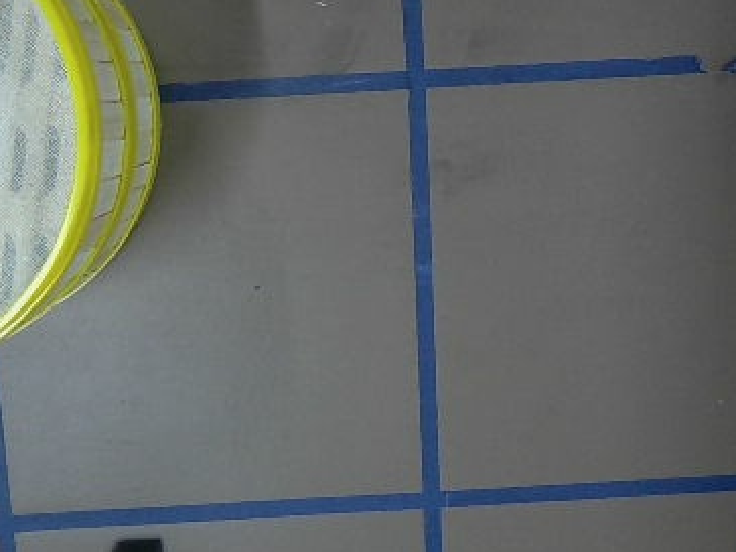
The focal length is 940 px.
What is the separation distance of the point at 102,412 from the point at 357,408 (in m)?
0.143

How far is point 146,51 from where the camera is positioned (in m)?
0.489

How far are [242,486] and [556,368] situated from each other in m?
0.190

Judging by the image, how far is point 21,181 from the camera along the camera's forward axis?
16.46 inches

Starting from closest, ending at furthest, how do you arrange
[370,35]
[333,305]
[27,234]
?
[27,234]
[370,35]
[333,305]

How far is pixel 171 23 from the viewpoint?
1.598ft

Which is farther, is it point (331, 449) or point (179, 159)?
point (331, 449)

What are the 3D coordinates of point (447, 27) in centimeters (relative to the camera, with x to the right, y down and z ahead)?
(4.2, -13.2, 48.7)

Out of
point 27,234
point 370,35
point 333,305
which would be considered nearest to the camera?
point 27,234

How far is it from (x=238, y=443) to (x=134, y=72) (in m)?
0.216

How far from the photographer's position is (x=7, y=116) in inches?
16.21

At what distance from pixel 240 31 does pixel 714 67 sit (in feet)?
0.833

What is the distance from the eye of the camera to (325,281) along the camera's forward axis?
20.39 inches

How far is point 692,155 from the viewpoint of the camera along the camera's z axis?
50.2cm

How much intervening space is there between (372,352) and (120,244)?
148mm

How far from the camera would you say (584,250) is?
514mm

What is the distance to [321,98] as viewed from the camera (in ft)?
1.626

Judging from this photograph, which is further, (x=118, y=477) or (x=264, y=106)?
(x=118, y=477)

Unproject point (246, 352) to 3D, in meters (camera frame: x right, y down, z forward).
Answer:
(-0.068, 0.042, 0.527)

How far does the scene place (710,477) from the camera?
1.782 ft

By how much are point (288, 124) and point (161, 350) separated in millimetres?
144

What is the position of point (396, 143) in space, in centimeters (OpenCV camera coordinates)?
(1.5, -7.2, 50.1)
